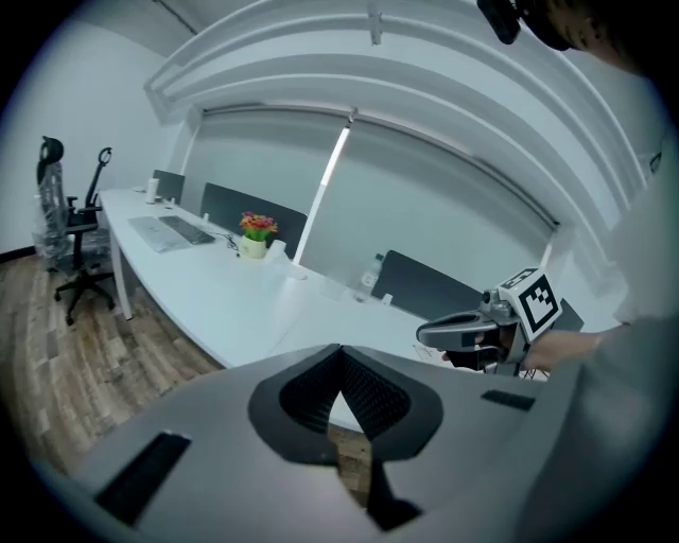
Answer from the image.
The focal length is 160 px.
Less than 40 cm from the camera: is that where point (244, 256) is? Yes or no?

No

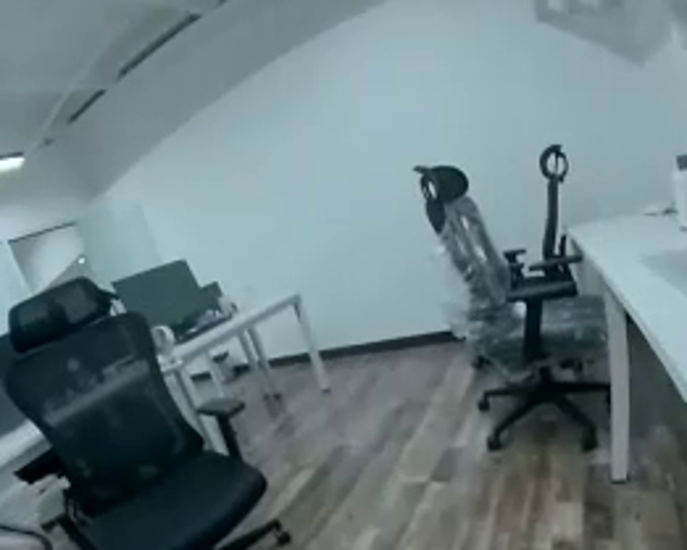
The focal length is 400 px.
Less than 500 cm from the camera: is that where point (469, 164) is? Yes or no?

Yes

